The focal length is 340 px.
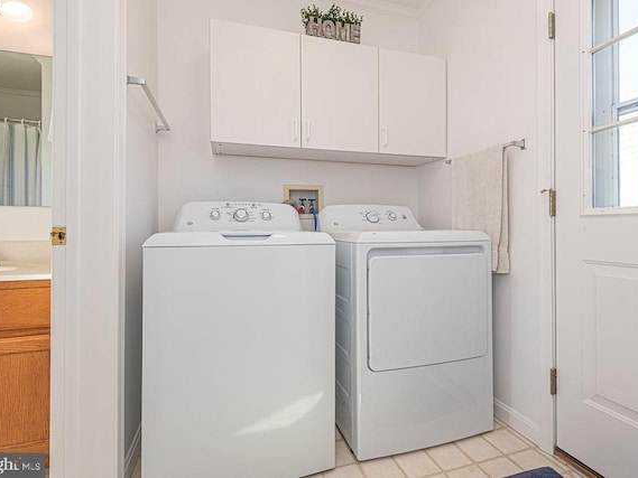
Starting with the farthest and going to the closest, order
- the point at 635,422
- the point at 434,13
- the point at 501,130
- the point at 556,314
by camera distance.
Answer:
the point at 434,13 > the point at 501,130 > the point at 556,314 > the point at 635,422

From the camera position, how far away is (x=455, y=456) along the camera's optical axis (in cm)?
150

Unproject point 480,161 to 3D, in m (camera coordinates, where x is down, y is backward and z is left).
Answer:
(-0.41, -1.78, -0.86)

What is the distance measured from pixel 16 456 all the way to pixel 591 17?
9.54 feet

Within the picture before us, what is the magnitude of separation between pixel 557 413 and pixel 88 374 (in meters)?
1.91

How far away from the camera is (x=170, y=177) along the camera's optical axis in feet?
6.75

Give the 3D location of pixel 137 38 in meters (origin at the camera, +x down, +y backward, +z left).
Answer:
(-0.88, -1.49, 0.79)

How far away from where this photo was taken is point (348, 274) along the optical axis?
5.09 feet

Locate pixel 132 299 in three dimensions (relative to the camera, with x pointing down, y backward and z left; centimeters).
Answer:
(26, -149, 81)

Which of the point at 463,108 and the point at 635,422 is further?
the point at 463,108

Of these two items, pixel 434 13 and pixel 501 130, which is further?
pixel 434 13

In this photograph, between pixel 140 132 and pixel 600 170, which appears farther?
pixel 140 132

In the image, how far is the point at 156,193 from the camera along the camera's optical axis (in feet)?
6.55

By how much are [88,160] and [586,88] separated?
6.35 feet

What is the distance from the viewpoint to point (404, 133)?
209 centimetres

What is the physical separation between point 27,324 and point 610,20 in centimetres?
260

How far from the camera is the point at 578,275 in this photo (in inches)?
54.3

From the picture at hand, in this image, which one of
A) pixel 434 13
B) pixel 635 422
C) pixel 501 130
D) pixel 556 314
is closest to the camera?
pixel 635 422

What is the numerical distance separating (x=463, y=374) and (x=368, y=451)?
0.56 meters

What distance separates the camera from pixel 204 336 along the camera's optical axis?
4.16 ft

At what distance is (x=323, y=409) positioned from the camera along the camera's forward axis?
139cm

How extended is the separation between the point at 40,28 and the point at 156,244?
1.64m

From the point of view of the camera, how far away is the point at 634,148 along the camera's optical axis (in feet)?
3.95
